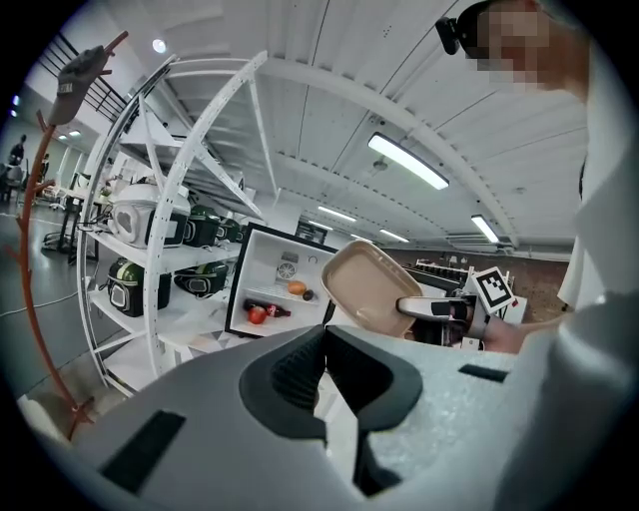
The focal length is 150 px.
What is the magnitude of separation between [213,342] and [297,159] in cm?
324.0

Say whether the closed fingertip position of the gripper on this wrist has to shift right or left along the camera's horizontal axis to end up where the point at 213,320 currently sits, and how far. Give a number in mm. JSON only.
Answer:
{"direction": "left", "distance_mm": 522}

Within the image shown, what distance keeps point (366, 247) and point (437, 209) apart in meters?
3.634

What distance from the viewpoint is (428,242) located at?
4220 mm

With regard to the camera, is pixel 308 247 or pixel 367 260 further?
pixel 308 247

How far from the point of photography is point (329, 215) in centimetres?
462.8

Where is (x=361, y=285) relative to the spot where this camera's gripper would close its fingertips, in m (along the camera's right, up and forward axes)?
(0.062, -0.005, 0.146)

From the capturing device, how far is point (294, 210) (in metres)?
4.759

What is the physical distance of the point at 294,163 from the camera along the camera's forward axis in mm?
2801

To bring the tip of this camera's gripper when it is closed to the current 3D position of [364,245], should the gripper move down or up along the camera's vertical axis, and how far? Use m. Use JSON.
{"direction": "up", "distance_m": 0.068}

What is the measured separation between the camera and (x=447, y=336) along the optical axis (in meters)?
0.195

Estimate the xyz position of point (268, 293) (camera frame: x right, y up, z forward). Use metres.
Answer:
(-0.224, -0.171, 0.595)

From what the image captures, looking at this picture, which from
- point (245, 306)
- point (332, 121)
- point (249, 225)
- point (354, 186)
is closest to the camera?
point (249, 225)

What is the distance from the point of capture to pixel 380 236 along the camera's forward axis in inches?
188.88

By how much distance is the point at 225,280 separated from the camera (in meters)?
1.204

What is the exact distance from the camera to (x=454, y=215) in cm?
263.1

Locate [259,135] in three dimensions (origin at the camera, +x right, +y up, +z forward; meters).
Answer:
(-0.417, 0.783, 0.808)

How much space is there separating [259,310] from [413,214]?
4.027m

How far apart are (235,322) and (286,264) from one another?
0.367 m

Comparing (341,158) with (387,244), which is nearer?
(341,158)

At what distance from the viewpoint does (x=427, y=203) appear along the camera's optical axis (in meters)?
2.743

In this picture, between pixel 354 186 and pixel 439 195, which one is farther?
pixel 354 186

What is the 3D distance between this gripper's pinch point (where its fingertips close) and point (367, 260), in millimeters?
180

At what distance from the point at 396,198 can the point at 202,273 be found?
361.3 centimetres

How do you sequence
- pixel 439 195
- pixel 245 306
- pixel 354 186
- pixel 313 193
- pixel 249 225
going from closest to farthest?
pixel 249 225
pixel 245 306
pixel 439 195
pixel 354 186
pixel 313 193

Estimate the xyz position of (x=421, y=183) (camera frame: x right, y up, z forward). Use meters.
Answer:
(1.740, 1.220, 2.214)

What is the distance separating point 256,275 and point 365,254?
63.7cm
